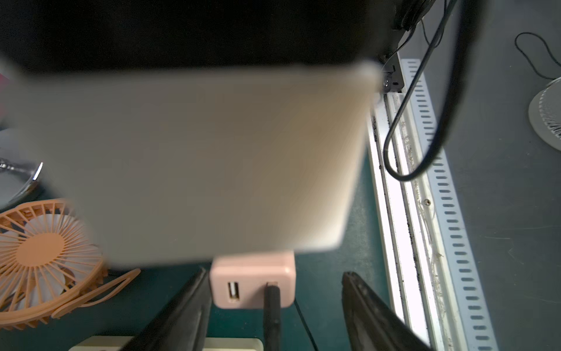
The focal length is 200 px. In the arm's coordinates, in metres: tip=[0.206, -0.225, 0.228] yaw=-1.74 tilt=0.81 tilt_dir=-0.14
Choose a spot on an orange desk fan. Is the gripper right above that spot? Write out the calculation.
Orange desk fan: pixel (53, 271)
Spot straight below the gripper: (278, 281)
Gap right in the picture ≈ -0.258 m
Gap up in the picture ≈ -0.011 m, after correcting for the viewing angle (in raw pixels, the point is above the landing spot)
Picture right, in the arm's axes = (cos(yaw), sin(yaw)) = (cos(-1.74), sin(-1.74)) = (-0.168, -0.986)
Picture up, in the arm's axes = (-sin(yaw), cos(yaw)) = (0.986, -0.168)
Move = gap right * picture right + gap up * picture up = -0.258 * (-0.168, -0.986) + (-0.011) * (0.986, -0.168) = (0.032, 0.256) m
Goal = tip + move = (0.206, -0.225) + (0.032, 0.256) = (0.238, 0.031) m
Distance to move = sqrt(0.032^2 + 0.256^2) = 0.258 m
Lined up (within 0.02 m)? 0.258 >= 0.02, so no
